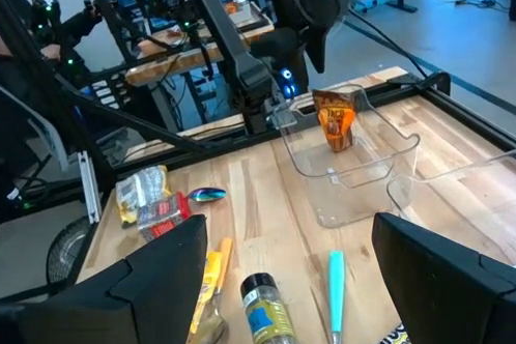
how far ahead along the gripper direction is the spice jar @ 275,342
162 millimeters.

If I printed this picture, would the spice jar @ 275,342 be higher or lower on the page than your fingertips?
The spice jar @ 275,342 is lower in the picture.

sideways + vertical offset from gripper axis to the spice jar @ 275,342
1 millimeter to the left, then 220 millimeters down.

